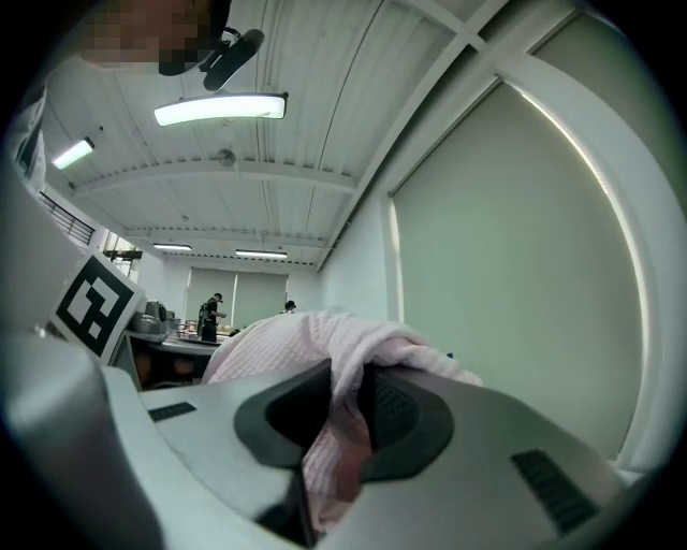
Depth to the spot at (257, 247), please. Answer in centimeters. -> approx. 374 cm
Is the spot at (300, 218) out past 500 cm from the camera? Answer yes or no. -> no
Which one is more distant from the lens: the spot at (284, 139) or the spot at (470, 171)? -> the spot at (284, 139)
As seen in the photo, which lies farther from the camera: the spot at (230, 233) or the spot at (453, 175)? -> the spot at (230, 233)
